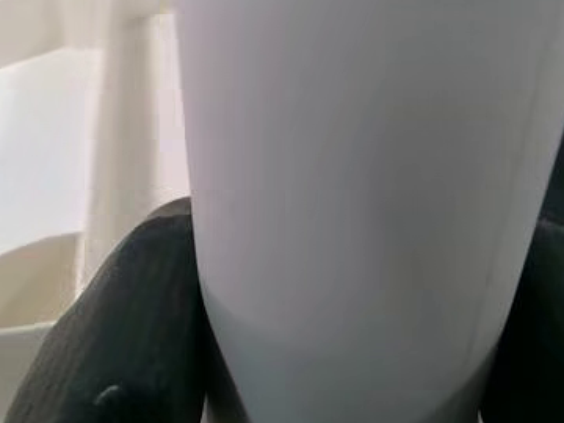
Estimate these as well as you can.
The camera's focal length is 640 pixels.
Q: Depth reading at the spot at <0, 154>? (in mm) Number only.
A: 229
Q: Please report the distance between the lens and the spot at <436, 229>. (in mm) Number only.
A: 54
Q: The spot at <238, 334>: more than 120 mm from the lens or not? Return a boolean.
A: False
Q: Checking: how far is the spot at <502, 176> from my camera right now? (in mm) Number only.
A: 53
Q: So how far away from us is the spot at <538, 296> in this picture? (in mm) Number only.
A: 65
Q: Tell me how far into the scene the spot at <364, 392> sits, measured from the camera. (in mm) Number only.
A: 63
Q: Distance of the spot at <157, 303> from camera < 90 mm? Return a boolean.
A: True
